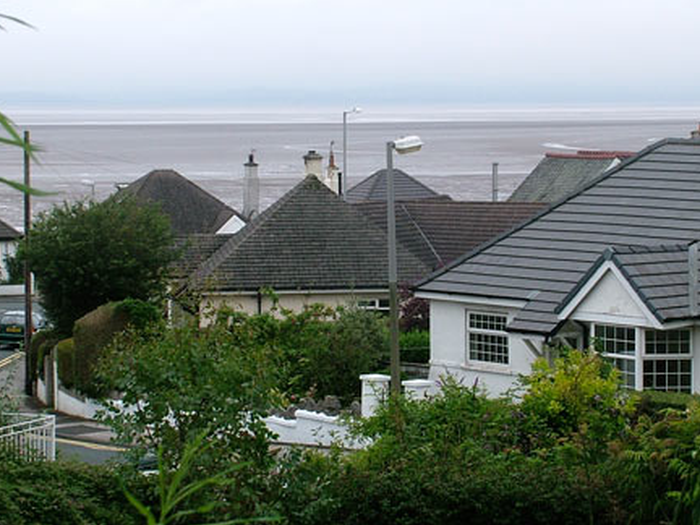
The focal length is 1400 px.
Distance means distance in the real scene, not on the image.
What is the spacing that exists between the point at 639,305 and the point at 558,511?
438 inches

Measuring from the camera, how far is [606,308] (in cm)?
2612

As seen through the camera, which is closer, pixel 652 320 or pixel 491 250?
pixel 652 320

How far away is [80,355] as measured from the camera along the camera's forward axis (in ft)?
140

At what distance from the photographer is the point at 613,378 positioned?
20122 millimetres

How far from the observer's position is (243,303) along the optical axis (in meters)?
43.1

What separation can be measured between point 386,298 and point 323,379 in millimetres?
10179

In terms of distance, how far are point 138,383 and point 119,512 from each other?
202 cm

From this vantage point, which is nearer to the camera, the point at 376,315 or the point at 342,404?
the point at 342,404

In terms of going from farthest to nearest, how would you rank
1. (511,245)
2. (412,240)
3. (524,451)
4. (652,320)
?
(412,240) > (511,245) > (652,320) > (524,451)

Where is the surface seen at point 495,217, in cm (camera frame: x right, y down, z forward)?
(542, -166, 5205)

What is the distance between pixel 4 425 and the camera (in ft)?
72.7

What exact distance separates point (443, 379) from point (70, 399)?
73.7ft

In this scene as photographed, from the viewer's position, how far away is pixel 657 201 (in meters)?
29.2

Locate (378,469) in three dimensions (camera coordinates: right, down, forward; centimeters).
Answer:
(33, 242, 1637)

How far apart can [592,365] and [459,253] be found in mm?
31467

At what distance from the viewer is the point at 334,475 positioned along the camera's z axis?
1593 cm

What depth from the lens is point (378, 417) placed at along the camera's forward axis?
64.0ft

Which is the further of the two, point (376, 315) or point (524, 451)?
point (376, 315)

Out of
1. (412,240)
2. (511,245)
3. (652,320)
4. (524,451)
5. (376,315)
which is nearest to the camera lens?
(524,451)

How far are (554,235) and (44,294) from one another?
22.6 meters

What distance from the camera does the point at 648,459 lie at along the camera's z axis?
39.1 feet

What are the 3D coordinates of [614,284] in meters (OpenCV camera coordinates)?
(4.96, 0.41, 26.04)
